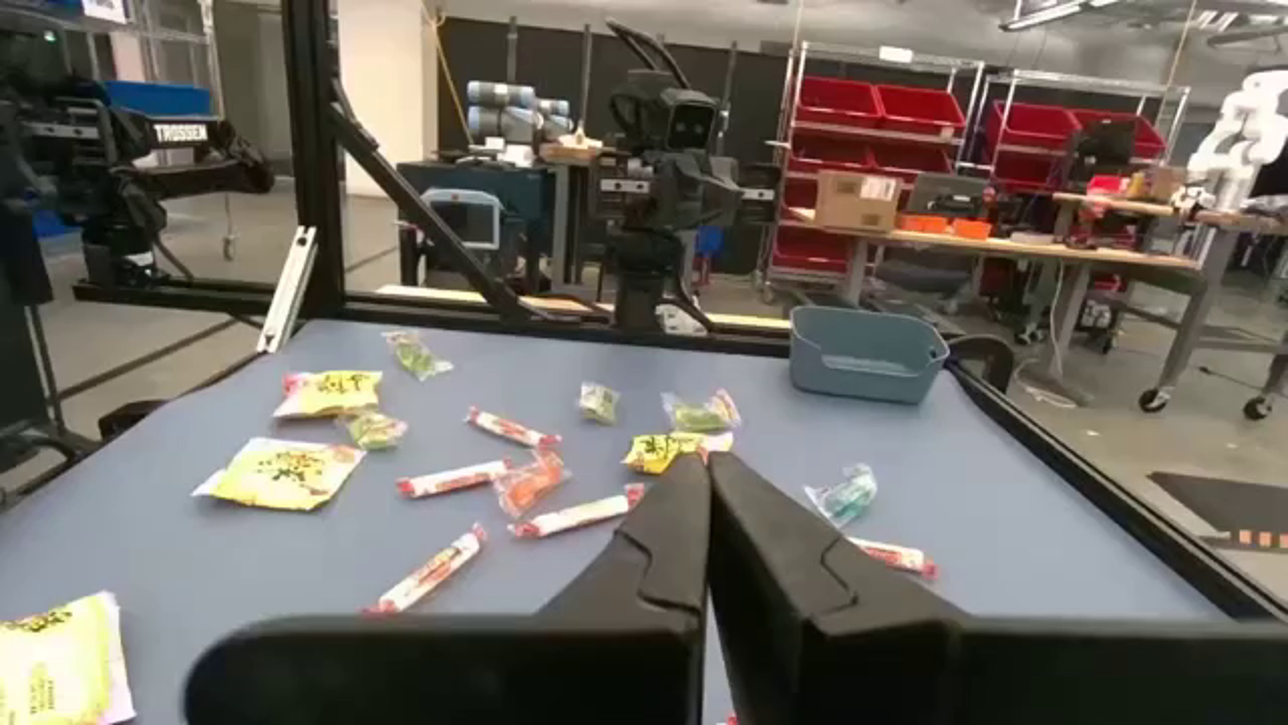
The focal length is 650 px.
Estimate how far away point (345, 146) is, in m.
0.677
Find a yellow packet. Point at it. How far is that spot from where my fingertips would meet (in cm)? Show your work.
Where the fingertips would meet: at (711, 476), depth ≈ 10.9 cm
Yellow packet: at (325, 393), depth ≈ 51.6 cm
Ahead = object depth - fingertip depth = 51.6 - 10.9 = 40.7 cm
Right of the fingertips ≈ -26.7 cm
Down from the fingertips ≈ 0.4 cm
Total distance = sqrt(ahead^2 + right^2 + down^2) = sqrt(40.7^2 + (-26.7)^2 + 0.4^2) = 48.7 cm
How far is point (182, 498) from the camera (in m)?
0.392
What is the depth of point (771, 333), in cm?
80.6
